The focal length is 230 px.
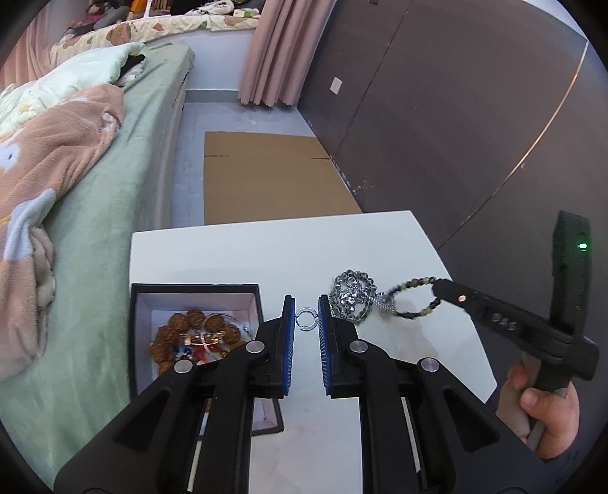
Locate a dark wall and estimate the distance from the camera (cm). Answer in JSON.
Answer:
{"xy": [475, 114], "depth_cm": 49.6}

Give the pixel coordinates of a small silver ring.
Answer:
[306, 318]

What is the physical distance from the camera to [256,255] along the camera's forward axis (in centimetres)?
26.2

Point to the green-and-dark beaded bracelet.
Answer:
[416, 283]

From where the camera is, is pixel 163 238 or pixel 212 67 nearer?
pixel 163 238

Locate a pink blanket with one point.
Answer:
(57, 160)

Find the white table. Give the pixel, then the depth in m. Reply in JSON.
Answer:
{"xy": [266, 247], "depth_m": 0.273}

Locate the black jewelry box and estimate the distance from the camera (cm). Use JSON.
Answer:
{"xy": [196, 291], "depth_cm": 16.7}

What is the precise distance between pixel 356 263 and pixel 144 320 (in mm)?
253

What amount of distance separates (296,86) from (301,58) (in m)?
0.21

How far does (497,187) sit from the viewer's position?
19.25 inches

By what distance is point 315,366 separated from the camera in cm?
20.9

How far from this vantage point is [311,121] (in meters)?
1.43

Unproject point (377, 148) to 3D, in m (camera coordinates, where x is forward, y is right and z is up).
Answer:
(0.931, 0.324, 0.419)

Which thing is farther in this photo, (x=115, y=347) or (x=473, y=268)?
(x=473, y=268)

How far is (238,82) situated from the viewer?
1.30 metres

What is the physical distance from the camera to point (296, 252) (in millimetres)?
281

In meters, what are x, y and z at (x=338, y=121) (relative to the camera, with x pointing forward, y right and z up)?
(1.156, 0.189, 0.674)

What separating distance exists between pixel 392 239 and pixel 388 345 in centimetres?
16.7

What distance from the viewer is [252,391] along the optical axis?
61 millimetres

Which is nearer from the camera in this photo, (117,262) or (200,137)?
(117,262)

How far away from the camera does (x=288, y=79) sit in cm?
131.3

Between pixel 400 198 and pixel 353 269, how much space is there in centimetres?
68.1
